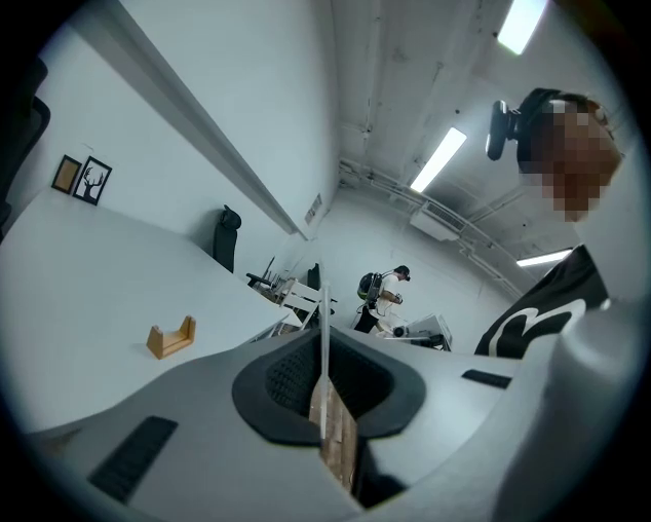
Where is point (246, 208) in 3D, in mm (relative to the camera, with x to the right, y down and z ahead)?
(-775, -524, 1386)

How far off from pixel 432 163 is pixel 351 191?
6.407ft

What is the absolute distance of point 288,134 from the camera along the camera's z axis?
115.0 centimetres

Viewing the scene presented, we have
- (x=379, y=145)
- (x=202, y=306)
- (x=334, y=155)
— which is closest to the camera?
(x=202, y=306)

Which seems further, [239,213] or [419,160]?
[419,160]

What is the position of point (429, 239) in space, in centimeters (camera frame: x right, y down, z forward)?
(222.4, -44.3, 294.3)

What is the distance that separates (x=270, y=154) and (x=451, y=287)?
12.619 feet

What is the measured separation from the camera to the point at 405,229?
3014 millimetres

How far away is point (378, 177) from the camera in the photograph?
8.444ft

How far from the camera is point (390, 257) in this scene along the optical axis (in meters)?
2.972

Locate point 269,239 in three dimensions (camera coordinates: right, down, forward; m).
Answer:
(-0.767, -0.289, 2.039)

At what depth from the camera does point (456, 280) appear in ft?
9.119

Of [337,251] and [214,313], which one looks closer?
[214,313]

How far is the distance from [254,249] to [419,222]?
2.914 m

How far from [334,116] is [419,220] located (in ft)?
7.449

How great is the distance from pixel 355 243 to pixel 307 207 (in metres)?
1.259

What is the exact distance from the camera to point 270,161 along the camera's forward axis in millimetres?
1174

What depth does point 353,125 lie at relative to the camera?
5.502 ft

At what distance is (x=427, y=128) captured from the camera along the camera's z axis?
4.354 ft

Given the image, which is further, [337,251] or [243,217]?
[337,251]

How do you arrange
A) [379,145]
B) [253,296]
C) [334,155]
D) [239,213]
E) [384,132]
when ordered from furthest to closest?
1. [334,155]
2. [379,145]
3. [384,132]
4. [239,213]
5. [253,296]

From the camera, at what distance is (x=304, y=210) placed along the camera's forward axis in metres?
2.257

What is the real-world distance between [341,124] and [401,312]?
334.3 cm
